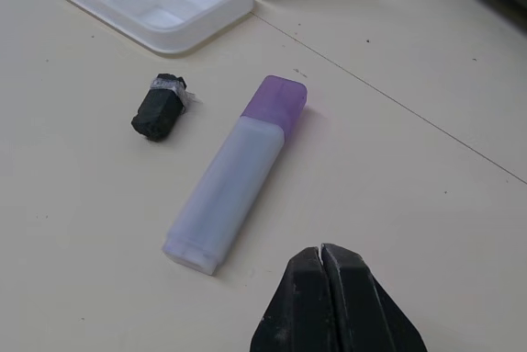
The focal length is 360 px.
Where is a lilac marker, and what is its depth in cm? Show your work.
Location: (202, 234)
Edge pixels: (214, 159), (262, 185)
Size in pixels = √((262 - 214)² + (185 - 159)²) = 55 px
Real size ≈ 2.6 cm
Depth = focal length × real size / size in pixels = 360 × 2.6 / 55 = 17.0 cm
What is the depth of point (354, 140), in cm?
20.2
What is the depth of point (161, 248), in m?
0.16
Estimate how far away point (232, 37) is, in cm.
25.0
